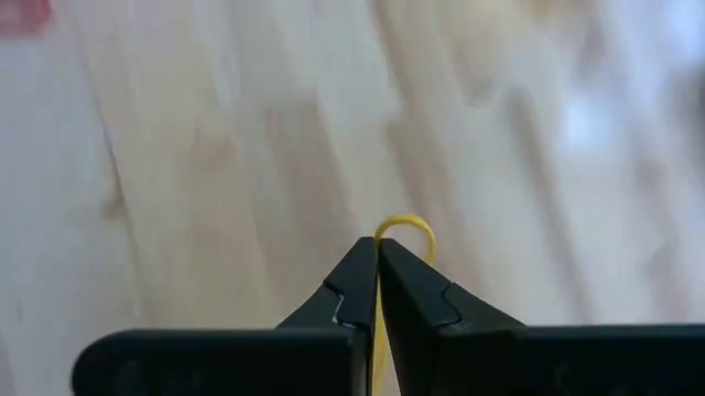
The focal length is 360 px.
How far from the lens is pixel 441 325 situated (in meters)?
0.062

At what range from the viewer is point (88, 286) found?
130 mm

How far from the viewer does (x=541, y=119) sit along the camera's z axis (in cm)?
21.7

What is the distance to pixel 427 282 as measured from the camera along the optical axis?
0.251 feet

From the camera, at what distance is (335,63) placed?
175 mm

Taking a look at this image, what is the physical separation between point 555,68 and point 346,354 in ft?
0.829

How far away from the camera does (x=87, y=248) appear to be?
13.1 cm

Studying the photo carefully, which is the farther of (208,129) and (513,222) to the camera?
(513,222)

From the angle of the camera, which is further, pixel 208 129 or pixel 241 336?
pixel 208 129

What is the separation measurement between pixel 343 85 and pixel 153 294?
12.3 centimetres

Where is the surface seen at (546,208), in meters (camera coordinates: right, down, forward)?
(0.115, 0.007, 0.209)

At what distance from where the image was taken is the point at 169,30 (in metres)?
0.151

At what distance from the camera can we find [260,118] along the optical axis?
0.159 metres

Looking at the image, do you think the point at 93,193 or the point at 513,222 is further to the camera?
the point at 513,222

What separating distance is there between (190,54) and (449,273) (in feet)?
0.518

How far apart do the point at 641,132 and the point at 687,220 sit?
0.072 metres

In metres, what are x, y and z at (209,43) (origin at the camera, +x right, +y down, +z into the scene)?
(-0.062, -0.067, 0.156)

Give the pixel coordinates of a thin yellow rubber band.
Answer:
(407,227)
